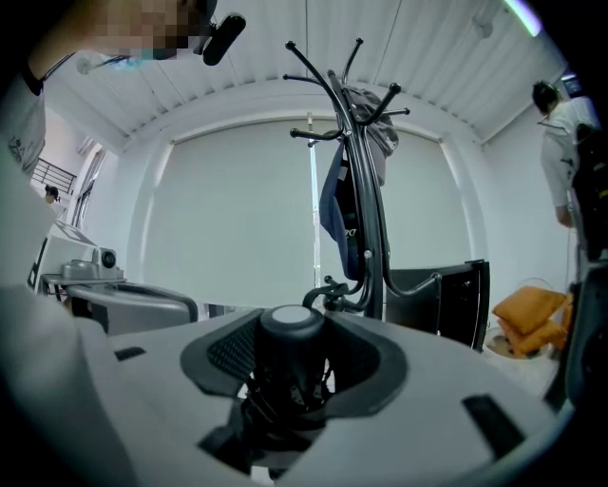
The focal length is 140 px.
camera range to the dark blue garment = 9.5 inches.
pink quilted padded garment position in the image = Not found.
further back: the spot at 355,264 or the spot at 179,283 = The spot at 179,283.
